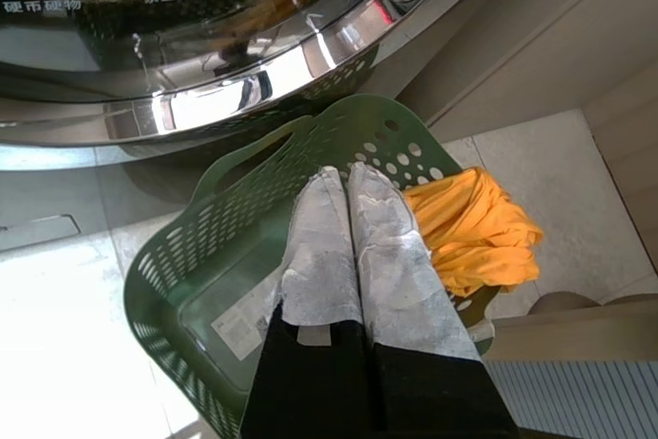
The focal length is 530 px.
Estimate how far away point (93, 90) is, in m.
0.377
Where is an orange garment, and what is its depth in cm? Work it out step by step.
Position in the image: (472, 230)
Edges: (457, 175), (505, 291)
Apparent size = √((505 − 457)² + (291 − 175)²) = 126 px
Actual size ≈ 13.6 cm
Depth = focal length × actual size / apparent size = 530 × 13.6 / 126 = 57.2 cm
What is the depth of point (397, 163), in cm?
65.4
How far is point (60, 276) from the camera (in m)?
0.723
